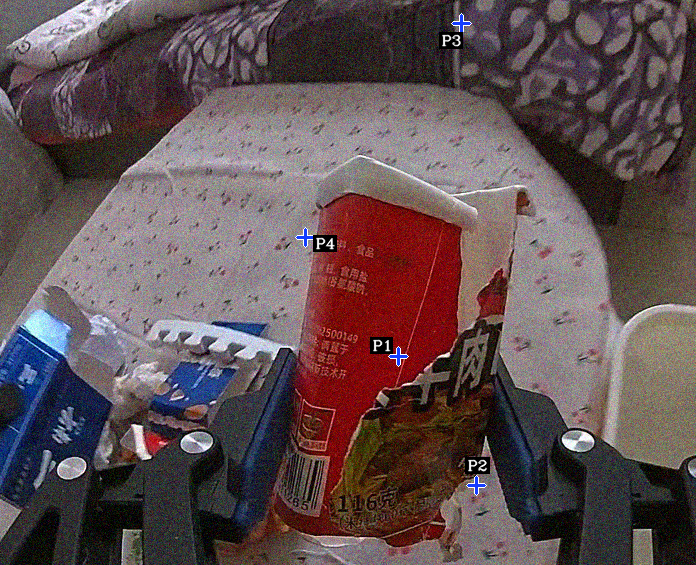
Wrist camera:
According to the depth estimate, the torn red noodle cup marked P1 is 92 mm from the camera.
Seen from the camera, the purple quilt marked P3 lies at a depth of 420 mm.
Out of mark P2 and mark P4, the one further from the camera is mark P4.
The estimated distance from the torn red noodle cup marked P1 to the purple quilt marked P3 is 464 mm.
